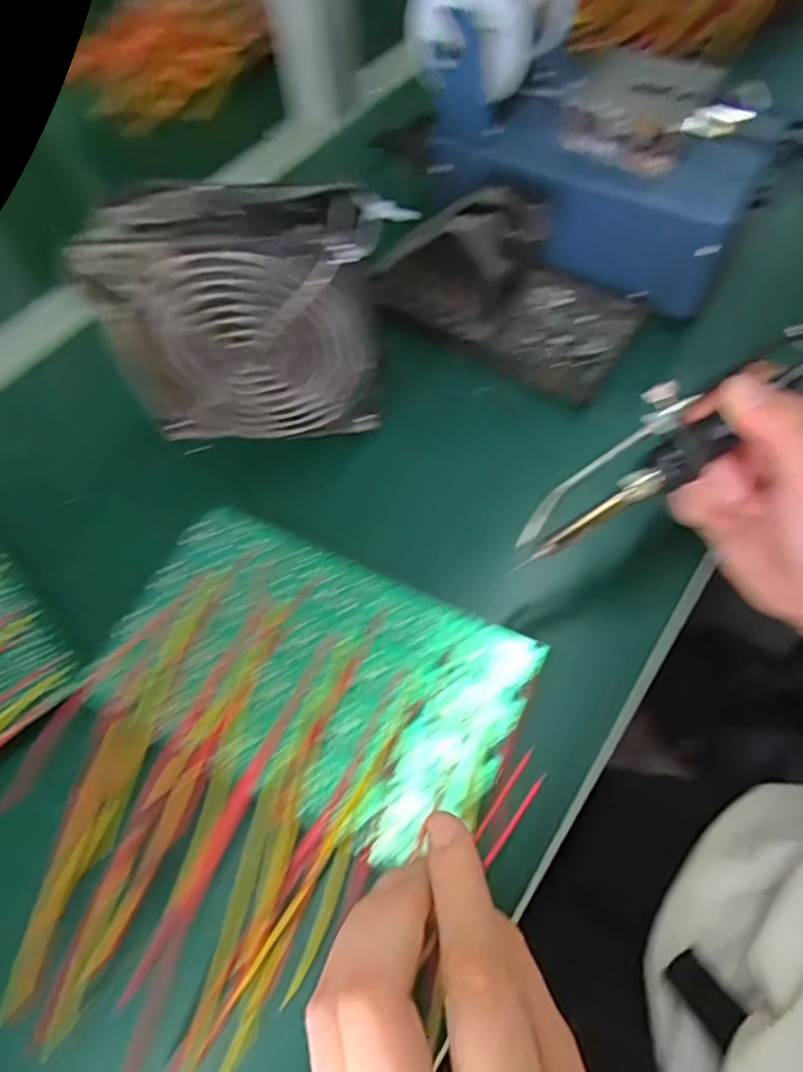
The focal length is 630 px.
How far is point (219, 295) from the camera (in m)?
0.288
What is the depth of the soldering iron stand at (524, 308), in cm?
35.8
